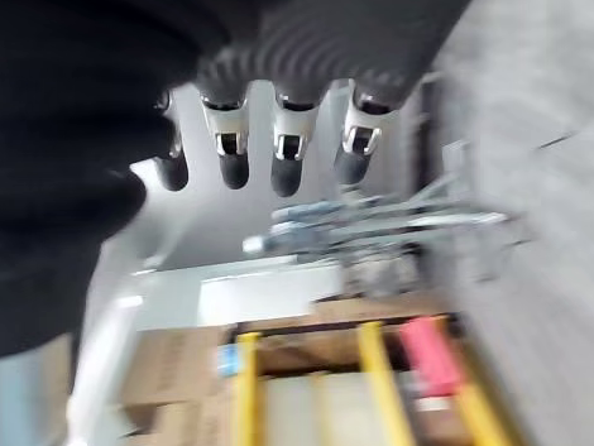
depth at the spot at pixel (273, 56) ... 8.8 cm
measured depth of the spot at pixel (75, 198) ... 5.9 cm
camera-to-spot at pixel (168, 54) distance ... 6.1 cm
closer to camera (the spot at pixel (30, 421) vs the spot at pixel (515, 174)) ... the spot at pixel (30, 421)
